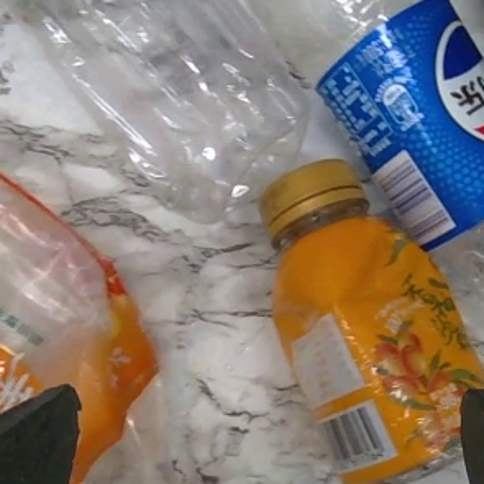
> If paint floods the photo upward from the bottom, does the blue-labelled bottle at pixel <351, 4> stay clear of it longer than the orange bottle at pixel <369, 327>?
yes
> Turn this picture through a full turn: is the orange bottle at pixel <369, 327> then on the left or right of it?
right
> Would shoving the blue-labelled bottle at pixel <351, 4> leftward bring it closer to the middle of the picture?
yes
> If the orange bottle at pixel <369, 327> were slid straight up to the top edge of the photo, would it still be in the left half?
no
